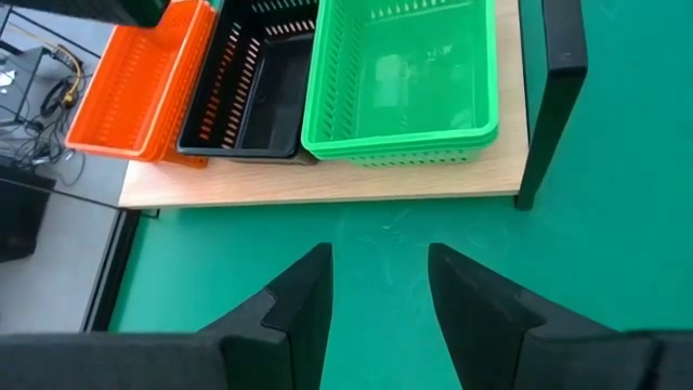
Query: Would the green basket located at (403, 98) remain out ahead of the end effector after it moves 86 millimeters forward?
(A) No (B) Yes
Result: (B)
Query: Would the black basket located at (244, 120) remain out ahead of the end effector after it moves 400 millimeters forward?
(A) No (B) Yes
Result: (A)
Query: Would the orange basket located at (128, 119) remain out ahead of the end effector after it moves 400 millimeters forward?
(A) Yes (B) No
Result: (B)
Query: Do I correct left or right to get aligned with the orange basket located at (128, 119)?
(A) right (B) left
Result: (B)
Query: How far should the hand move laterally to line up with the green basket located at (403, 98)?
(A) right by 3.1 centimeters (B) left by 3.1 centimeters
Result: (A)
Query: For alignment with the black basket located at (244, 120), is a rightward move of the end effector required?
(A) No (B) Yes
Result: (A)
